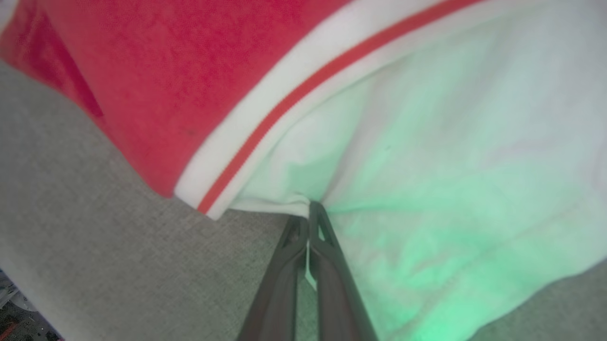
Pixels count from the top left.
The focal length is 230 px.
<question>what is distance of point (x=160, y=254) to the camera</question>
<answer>approximately 0.098 m</answer>
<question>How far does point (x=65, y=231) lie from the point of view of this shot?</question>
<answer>approximately 0.097 m</answer>
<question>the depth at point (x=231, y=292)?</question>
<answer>approximately 0.100 m</answer>
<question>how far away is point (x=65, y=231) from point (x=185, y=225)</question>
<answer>approximately 0.054 m</answer>
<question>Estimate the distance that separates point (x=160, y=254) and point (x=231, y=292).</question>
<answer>approximately 0.034 m</answer>
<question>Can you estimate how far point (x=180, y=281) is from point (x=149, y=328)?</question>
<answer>approximately 0.034 m</answer>
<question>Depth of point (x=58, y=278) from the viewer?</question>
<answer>approximately 0.105 m</answer>
